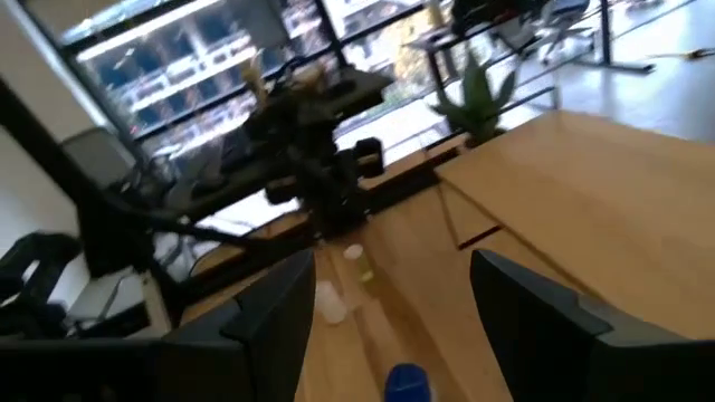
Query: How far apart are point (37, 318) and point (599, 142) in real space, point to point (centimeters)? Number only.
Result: 95.8
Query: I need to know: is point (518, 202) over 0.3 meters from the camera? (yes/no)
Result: Yes
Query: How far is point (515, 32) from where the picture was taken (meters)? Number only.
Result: 3.624
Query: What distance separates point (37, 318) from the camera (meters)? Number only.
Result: 0.667
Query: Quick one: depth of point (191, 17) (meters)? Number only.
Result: 3.219
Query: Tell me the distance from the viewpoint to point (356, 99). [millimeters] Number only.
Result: 1064
